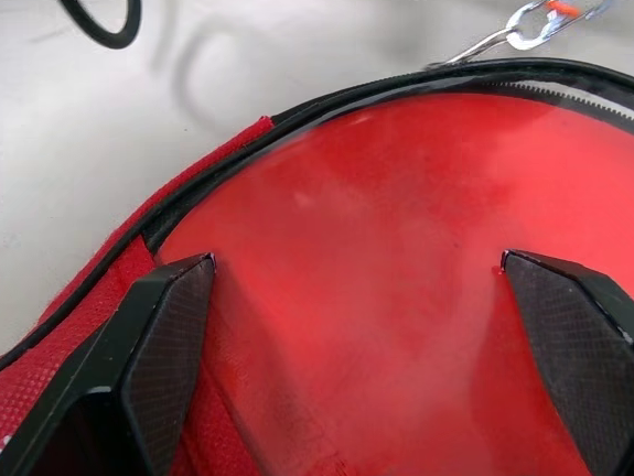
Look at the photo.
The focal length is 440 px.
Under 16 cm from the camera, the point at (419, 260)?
yep
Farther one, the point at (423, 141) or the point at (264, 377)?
the point at (423, 141)
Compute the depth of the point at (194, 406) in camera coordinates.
8.8 cm
